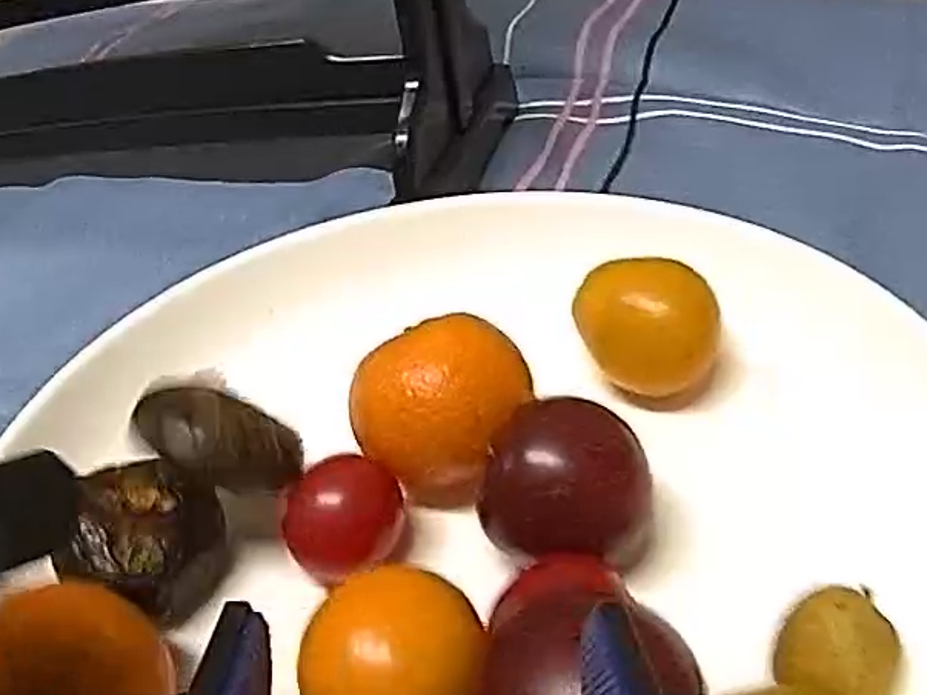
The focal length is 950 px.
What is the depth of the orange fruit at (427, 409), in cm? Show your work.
True size ≈ 4.1 cm
Opposite edges: (392, 469), (481, 320)
Apparent size = √((481 − 392)² + (469 − 320)²) = 174 px
Depth = focal length × true size / apparent size = 950 × 4.1 / 174 = 22.4 cm
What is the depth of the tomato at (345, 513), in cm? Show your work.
True size ≈ 2.9 cm
Opposite edges: (286, 543), (400, 486)
Apparent size = √((400 − 286)² + (543 − 486)²) = 127 px
Depth = focal length × true size / apparent size = 950 × 2.9 / 127 = 21.7 cm
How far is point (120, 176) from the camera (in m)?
0.429
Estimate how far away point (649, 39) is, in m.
0.445
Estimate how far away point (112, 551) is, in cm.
20.9
